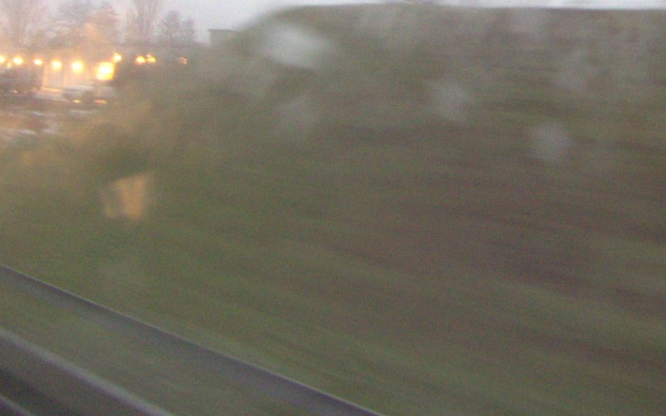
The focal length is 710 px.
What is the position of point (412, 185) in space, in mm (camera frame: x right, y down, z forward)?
(778, -213, 6937)

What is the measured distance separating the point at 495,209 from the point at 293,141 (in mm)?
3146

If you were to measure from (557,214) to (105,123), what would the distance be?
843 centimetres

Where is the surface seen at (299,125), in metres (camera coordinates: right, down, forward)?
(-0.39, -0.97, 8.85)

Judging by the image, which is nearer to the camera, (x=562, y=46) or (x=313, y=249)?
(x=313, y=249)

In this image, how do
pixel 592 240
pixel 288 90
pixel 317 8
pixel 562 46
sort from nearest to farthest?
pixel 592 240, pixel 562 46, pixel 288 90, pixel 317 8

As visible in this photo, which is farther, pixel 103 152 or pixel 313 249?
pixel 103 152

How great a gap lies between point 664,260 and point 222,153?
5529mm

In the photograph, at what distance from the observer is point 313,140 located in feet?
27.5

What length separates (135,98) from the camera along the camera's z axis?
42.2 feet

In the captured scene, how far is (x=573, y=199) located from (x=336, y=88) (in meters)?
4.14

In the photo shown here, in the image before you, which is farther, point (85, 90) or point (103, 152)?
point (85, 90)

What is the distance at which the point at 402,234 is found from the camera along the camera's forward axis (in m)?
6.48

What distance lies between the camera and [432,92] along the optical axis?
822 cm

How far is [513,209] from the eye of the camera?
609 centimetres

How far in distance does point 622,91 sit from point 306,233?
3.49 meters

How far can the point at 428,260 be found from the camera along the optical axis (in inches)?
242

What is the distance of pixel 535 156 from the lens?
21.4ft

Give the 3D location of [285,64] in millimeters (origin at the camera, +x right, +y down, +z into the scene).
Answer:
(-669, -2026, 10520)

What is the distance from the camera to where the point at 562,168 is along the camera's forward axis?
20.5 feet

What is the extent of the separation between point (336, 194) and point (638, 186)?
9.83ft

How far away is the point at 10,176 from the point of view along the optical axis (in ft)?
37.7

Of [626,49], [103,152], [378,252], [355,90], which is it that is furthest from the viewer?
[103,152]
